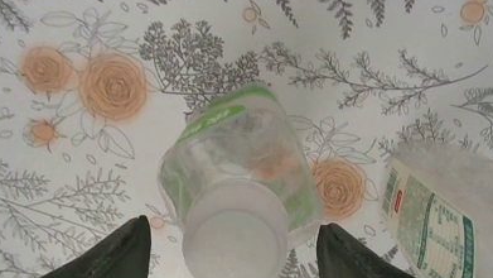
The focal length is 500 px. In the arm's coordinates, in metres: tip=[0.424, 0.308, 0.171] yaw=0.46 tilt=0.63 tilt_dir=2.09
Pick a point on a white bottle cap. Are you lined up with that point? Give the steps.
White bottle cap: pixel (237, 225)
Where the gripper would land if lowered vertically: (232, 229)
Gap right in the picture ≈ 0.002 m
Gap up in the picture ≈ 0.004 m
Picture right, in the arm's axes = (cos(yaw), sin(yaw)) = (cos(0.46), sin(0.46)) = (0.896, 0.444)
Picture up, in the arm's axes = (-sin(yaw), cos(yaw)) = (-0.444, 0.896)
Move = gap right · picture right + gap up · picture up = 0.002 · (0.896, 0.444) + 0.004 · (-0.444, 0.896) = (0.000, 0.004) m
Goal = tip + move = (0.424, 0.308) + (0.000, 0.004) = (0.424, 0.312) m
Length of the move = √(0.000² + 0.004²) = 0.004 m
Lined up (within 0.02 m)? 0.004 < 0.02, so yes
